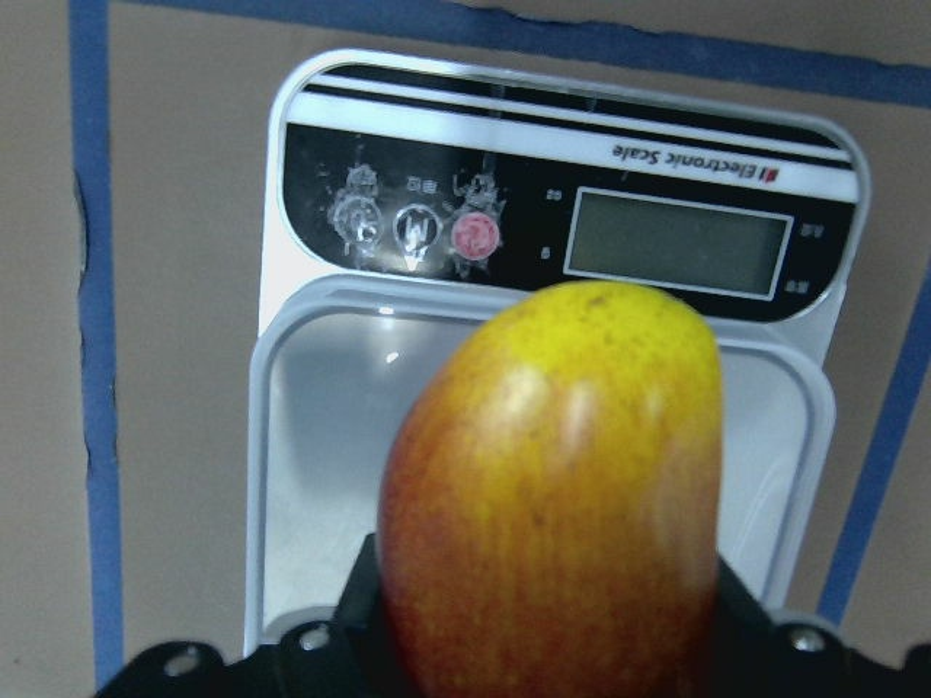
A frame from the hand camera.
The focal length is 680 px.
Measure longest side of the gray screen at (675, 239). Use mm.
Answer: About 56 mm, I think.
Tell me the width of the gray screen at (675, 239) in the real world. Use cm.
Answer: About 2 cm.
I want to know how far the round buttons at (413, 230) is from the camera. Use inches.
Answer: Estimated at 7 in.
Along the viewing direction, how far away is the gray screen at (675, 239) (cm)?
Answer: It's roughly 17 cm from the lens.
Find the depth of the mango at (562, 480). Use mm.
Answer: It's roughly 111 mm from the lens.
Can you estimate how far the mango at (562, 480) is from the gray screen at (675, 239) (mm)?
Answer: About 89 mm, straight-line.
